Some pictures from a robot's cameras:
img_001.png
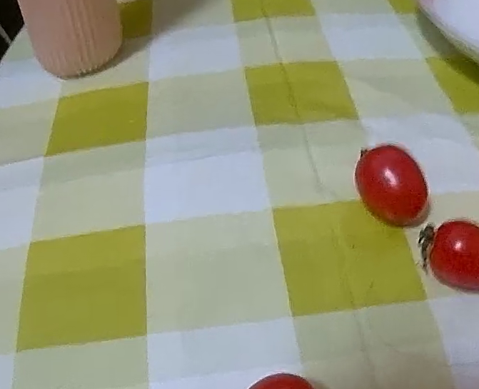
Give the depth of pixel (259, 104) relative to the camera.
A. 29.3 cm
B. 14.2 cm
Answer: A.
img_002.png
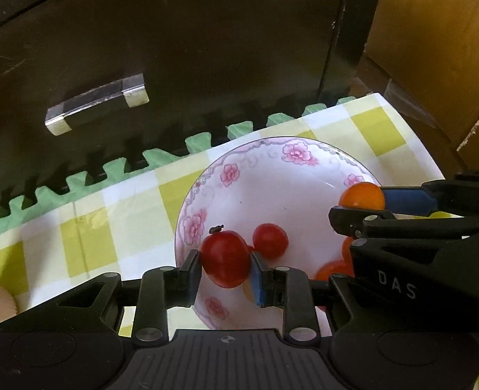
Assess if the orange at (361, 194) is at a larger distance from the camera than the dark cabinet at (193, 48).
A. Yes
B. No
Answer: B.
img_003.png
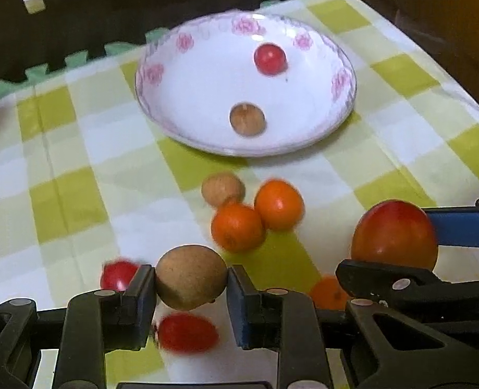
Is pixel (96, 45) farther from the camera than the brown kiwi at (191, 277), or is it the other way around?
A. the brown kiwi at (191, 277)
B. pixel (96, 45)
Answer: B.
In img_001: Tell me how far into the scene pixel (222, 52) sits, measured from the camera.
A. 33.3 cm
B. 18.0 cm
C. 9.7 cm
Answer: A.
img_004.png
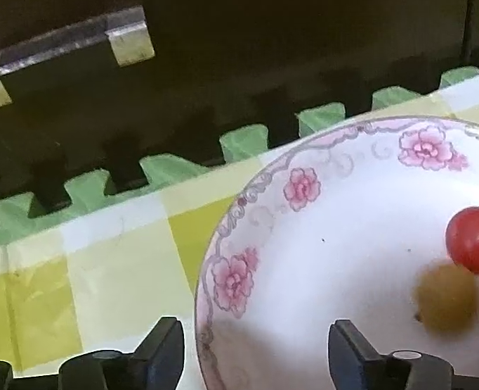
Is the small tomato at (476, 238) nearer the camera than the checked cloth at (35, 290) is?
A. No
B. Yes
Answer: B.
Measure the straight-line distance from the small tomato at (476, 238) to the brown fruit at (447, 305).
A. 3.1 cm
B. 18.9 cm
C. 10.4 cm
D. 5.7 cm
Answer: A.
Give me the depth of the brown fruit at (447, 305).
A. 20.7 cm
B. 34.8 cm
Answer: A.
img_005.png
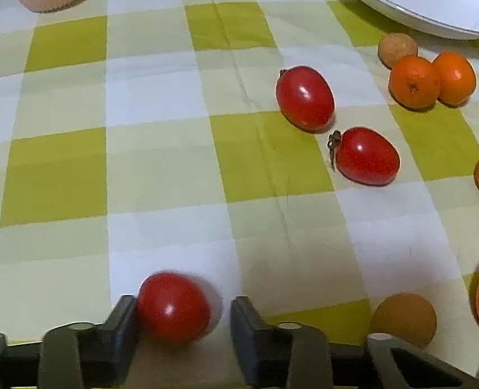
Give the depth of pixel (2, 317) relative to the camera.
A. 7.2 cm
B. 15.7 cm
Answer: B.
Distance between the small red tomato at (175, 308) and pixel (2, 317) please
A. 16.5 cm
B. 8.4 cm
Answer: B.
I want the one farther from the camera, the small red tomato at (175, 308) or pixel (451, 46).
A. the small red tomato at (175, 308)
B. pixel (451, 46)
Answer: B.
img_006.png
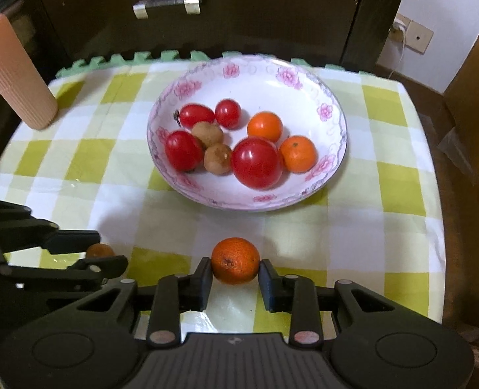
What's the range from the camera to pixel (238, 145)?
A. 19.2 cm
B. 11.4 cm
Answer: A.
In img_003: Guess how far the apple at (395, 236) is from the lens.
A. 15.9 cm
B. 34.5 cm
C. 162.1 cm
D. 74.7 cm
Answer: A.
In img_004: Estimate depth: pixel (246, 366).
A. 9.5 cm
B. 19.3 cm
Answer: B.
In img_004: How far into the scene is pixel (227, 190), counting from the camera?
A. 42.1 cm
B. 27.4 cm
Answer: B.
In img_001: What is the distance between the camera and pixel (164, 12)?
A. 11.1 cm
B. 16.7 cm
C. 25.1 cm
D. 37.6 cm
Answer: D.
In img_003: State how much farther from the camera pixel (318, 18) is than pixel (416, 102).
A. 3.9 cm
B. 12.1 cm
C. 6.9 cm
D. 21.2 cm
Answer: C.
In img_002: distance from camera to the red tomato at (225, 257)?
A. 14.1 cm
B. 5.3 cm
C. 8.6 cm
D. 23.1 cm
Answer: A.
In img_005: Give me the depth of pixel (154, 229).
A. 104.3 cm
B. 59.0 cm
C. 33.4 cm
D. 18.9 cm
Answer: D.
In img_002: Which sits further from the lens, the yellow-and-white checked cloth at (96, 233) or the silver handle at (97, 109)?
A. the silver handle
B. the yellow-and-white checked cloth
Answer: B.
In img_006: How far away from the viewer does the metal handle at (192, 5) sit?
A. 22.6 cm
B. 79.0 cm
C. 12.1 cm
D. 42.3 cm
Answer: A.
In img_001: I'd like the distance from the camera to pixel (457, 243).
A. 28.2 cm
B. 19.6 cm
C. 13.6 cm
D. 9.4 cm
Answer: B.
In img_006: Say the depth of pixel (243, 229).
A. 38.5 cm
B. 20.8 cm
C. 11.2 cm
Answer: B.
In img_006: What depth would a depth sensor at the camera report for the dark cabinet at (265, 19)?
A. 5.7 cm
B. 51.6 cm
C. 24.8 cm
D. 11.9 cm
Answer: C.
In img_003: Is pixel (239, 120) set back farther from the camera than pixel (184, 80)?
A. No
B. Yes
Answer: A.
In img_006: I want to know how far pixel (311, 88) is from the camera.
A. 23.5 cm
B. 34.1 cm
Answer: A.
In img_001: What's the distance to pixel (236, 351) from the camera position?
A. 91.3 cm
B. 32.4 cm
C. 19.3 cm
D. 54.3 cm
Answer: C.
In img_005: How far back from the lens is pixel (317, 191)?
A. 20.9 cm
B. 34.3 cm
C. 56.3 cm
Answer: A.
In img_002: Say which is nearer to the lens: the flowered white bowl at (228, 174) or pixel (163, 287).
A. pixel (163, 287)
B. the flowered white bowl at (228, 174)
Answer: A.
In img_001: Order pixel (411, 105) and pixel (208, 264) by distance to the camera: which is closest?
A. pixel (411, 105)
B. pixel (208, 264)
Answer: B.
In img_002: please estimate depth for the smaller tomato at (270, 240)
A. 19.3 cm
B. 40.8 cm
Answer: A.
